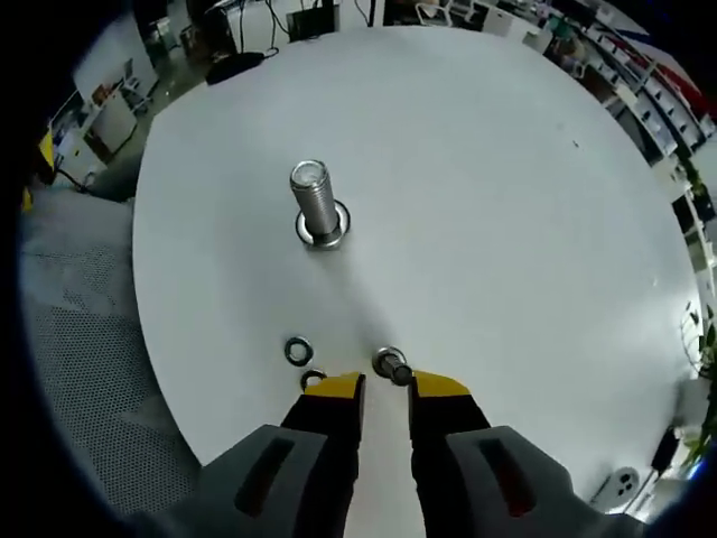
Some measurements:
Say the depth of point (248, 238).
163 mm.
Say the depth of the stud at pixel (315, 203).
115 mm.
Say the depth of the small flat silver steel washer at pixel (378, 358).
143 mm.
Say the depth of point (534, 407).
135 mm.
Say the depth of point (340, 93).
222 mm.
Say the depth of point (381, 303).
154 mm.
